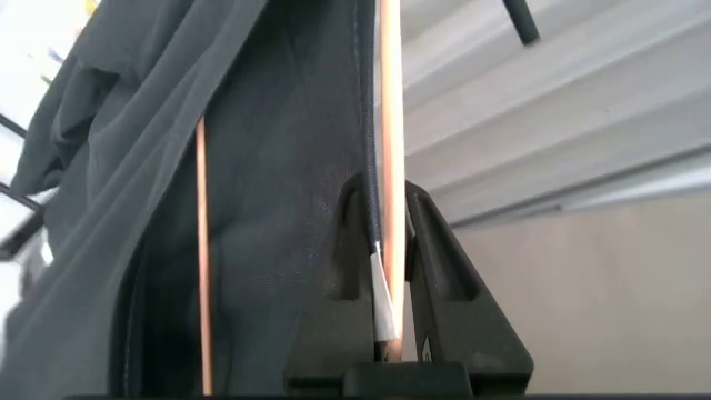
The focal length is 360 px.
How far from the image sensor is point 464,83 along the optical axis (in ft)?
3.541

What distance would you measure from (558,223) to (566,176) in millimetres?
212

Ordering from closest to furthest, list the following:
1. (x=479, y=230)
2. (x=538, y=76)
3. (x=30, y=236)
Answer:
(x=30, y=236) < (x=538, y=76) < (x=479, y=230)

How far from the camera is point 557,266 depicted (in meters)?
1.009

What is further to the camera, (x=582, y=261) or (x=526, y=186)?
(x=526, y=186)

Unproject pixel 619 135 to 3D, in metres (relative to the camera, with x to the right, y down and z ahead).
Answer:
(0.820, -0.198, 1.094)

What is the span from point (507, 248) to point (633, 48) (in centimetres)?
64.4

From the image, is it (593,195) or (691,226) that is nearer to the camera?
(691,226)

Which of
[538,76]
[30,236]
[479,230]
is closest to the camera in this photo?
[30,236]

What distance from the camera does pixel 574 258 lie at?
39.25 inches

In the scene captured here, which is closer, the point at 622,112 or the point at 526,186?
the point at 622,112

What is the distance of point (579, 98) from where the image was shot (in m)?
1.050

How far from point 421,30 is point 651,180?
0.835 m

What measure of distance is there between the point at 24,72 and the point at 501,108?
134.7cm

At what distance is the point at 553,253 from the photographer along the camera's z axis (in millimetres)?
1044

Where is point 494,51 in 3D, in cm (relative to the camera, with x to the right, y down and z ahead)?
(39.2, -41.1, 99.1)

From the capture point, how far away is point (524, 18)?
47.9 centimetres

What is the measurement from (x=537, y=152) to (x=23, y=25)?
1582mm

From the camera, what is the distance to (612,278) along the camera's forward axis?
0.898m

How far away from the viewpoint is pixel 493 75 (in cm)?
104.2

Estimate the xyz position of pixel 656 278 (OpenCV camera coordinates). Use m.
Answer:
(0.722, 0.190, 0.843)

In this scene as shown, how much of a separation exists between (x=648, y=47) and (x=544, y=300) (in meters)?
0.714

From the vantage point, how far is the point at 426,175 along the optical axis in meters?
1.371
